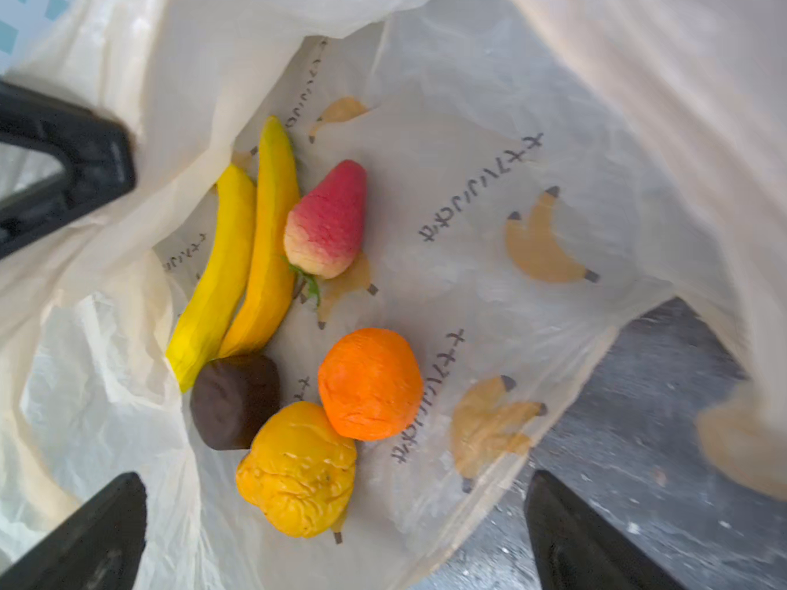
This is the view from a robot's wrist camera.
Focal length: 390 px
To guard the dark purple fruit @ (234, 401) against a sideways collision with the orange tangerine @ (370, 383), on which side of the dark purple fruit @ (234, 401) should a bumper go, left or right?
right

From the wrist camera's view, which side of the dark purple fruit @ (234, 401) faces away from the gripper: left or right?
left

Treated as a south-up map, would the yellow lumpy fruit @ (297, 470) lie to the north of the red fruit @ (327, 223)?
yes

